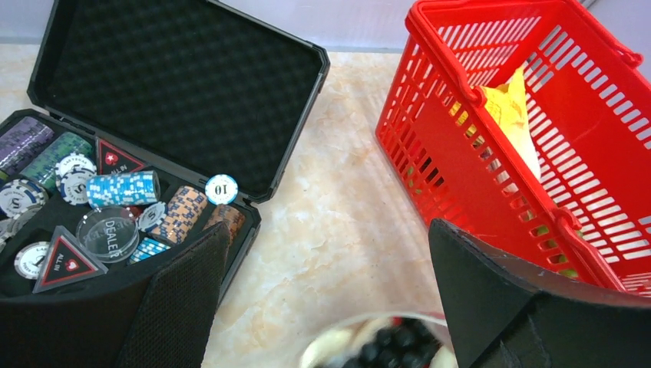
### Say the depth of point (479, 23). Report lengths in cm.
Approximately 46.8 cm

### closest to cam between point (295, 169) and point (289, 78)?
Point (289, 78)

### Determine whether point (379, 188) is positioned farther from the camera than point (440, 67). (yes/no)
Yes

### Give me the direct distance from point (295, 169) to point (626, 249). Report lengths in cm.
Approximately 53.5 cm

